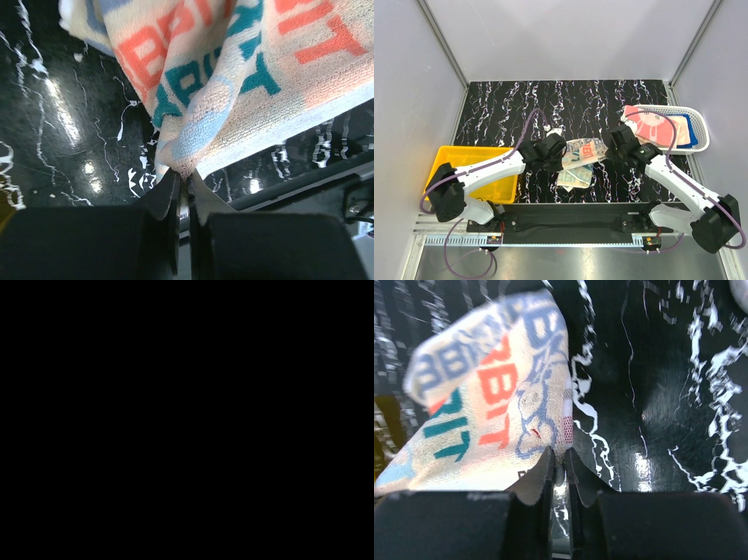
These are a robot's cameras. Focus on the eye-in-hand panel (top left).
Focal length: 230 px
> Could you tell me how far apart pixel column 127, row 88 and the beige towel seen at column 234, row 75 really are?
4.6 inches.
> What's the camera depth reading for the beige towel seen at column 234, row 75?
4.8 inches.
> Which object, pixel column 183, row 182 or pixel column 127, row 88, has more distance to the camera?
Pixel column 127, row 88.
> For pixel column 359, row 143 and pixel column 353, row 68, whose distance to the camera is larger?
Pixel column 359, row 143.
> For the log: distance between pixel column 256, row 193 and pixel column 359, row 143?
6.5 inches.
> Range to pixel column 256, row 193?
11.5 inches.
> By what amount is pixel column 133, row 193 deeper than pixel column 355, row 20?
3.6 inches.
